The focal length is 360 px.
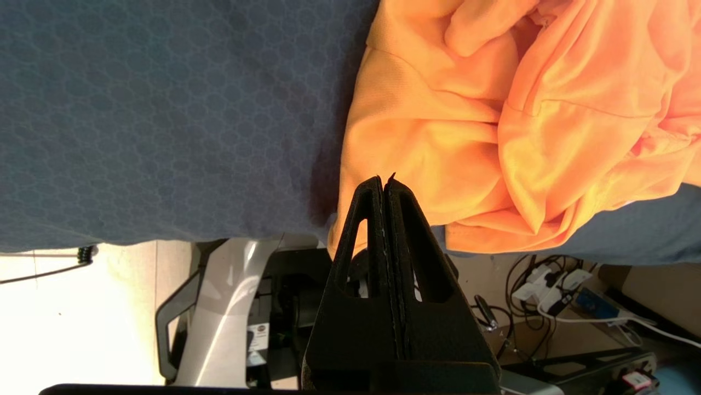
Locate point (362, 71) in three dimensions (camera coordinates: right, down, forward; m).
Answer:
(0.004, -0.056, 0.150)

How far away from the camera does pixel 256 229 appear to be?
20.4 cm

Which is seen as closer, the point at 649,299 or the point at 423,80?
the point at 423,80

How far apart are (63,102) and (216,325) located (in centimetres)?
49.9

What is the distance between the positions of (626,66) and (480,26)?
69 mm

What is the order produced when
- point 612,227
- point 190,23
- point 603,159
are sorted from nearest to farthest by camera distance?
point 190,23 → point 603,159 → point 612,227

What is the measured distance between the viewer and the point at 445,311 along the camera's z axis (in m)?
0.081

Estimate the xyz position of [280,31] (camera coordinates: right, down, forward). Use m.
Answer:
(-0.028, -0.066, 0.136)

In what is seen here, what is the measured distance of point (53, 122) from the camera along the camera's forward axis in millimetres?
130

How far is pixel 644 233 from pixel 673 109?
18.0 centimetres

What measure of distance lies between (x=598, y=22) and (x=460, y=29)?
5.7 cm

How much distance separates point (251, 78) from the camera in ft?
0.463

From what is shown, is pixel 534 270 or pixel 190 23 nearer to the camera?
pixel 190 23

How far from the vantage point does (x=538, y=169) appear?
0.194 m

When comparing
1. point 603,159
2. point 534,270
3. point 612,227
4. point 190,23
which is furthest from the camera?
point 534,270

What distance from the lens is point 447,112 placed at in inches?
6.38

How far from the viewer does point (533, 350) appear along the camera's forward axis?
1335 millimetres

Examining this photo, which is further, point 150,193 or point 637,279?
point 637,279

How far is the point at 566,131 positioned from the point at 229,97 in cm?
16.0

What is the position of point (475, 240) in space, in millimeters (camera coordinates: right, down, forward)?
(81, 24, 235)

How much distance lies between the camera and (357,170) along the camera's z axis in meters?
0.163

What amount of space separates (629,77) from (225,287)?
0.531m

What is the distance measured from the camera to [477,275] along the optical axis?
1120mm
